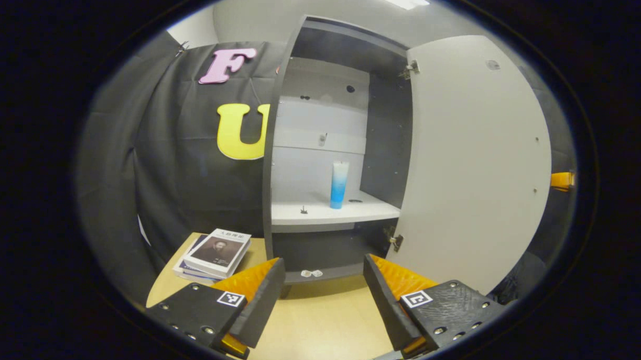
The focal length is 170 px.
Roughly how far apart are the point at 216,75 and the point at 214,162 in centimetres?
60.4

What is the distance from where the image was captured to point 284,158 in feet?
1.992

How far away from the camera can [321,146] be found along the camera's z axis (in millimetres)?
635

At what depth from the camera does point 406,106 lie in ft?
1.334

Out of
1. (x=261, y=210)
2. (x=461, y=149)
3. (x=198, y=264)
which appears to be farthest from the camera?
(x=261, y=210)

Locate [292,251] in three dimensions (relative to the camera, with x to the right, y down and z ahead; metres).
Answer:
(-0.098, 0.284, 0.534)

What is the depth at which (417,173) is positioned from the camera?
374 millimetres

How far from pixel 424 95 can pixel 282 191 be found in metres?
0.567

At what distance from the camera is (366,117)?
0.653 meters

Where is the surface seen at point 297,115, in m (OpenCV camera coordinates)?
(-0.087, -0.279, 0.596)

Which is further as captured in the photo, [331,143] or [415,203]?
[331,143]

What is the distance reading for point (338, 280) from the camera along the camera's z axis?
566 mm

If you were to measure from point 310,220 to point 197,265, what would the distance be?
43.1 cm

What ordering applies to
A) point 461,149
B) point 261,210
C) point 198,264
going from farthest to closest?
point 261,210, point 198,264, point 461,149

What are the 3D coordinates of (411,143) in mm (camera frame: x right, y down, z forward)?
(248, -116, 403)

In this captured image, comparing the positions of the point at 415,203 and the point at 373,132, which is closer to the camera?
the point at 415,203

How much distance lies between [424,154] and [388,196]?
208 millimetres

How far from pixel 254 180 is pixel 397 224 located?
0.658 meters

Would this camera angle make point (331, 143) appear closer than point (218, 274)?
No

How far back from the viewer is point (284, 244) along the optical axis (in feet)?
1.880

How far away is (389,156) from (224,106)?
82.6 cm

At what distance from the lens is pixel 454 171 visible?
0.263m

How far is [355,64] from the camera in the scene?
544mm
